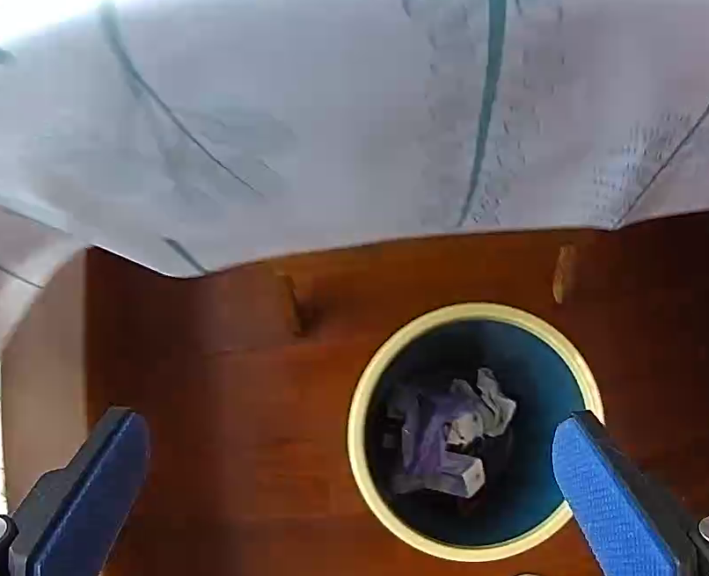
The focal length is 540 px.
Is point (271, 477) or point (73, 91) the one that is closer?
point (73, 91)

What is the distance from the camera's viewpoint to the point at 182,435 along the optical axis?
815mm

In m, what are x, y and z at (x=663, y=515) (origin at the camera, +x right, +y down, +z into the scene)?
(0.052, 0.038, 0.075)

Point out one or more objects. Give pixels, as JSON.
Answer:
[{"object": "round bin", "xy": [473, 324]}]

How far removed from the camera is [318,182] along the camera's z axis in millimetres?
206

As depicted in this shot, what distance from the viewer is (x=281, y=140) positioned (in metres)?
0.177

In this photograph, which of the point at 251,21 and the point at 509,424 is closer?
the point at 251,21

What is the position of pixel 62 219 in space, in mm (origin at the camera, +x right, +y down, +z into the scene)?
(-130, -30, 216)

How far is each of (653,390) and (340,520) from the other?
540 millimetres

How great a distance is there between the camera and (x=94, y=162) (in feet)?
0.574

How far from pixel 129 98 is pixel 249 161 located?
51 mm

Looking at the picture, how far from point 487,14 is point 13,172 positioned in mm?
174

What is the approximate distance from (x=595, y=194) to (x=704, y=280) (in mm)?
783

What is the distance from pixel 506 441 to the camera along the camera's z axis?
2.308 feet

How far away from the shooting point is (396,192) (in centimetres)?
22.0

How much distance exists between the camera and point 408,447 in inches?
26.61

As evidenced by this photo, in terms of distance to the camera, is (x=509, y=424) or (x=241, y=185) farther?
(x=509, y=424)

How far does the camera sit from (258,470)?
79.6 centimetres
